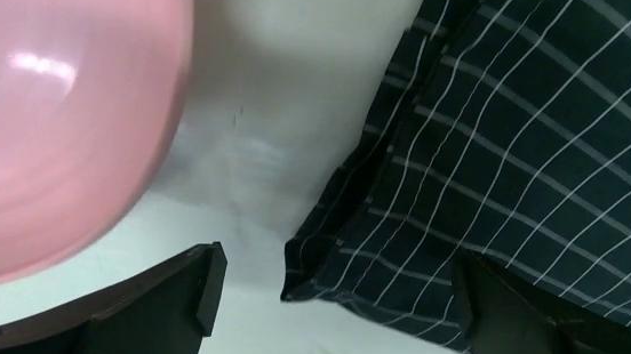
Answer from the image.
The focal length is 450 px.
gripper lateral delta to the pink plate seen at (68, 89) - left by 7.6cm
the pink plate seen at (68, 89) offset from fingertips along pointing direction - 2.5cm
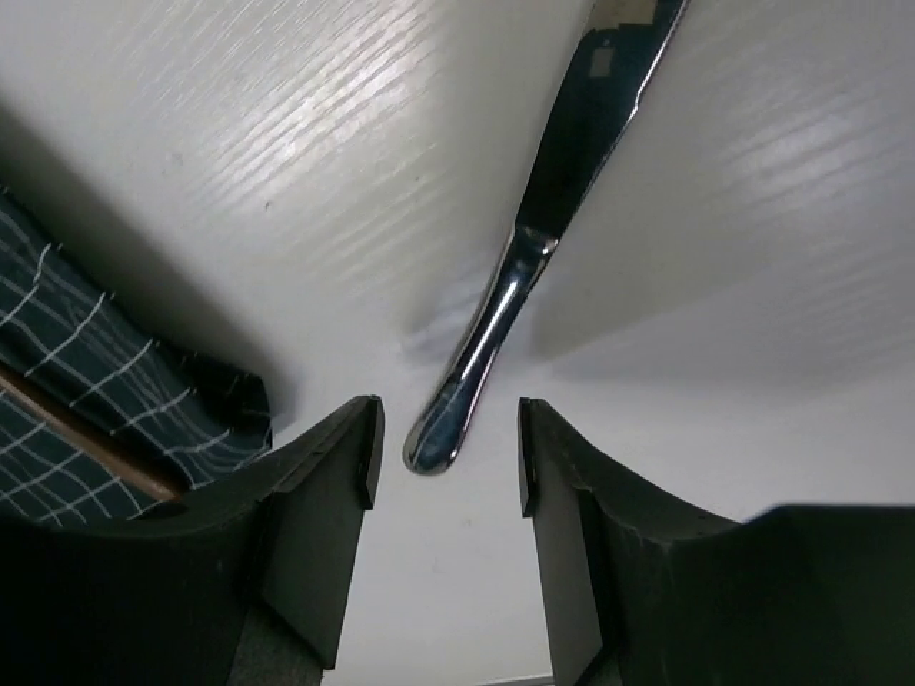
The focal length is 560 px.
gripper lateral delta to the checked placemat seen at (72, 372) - left by 12.2cm
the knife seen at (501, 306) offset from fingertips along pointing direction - 1.8cm
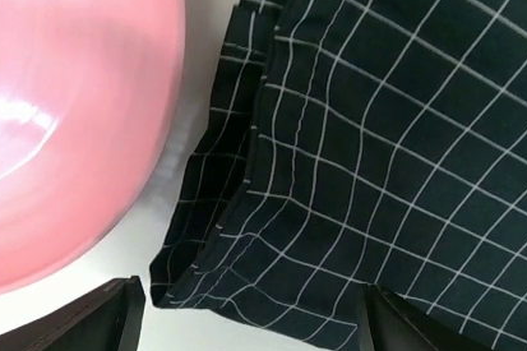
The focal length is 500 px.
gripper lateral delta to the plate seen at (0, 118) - left by 8.1cm
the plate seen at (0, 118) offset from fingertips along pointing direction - 5.1cm
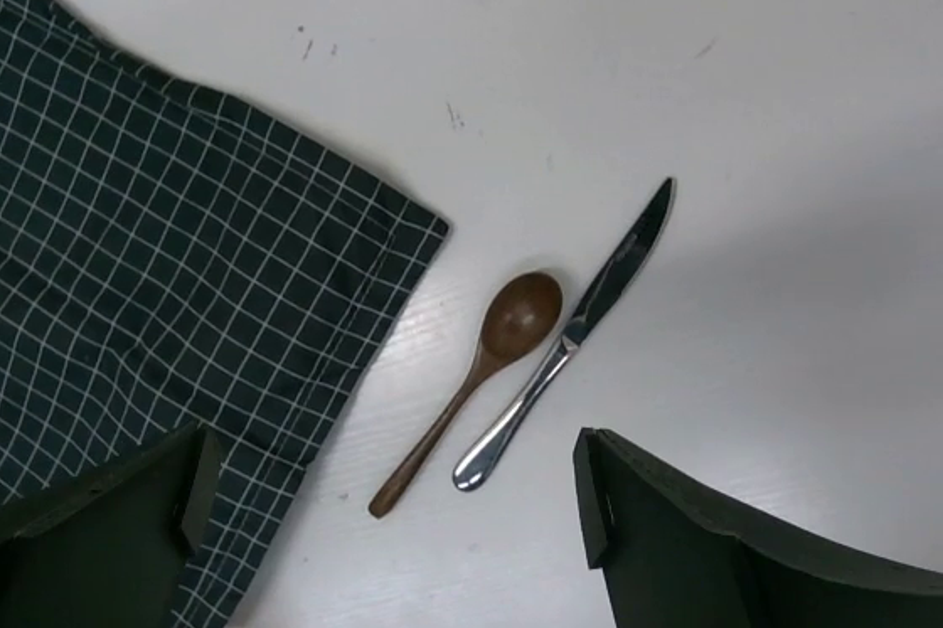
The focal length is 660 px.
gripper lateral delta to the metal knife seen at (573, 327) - right by 8.2cm
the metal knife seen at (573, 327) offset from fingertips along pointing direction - 14.4cm
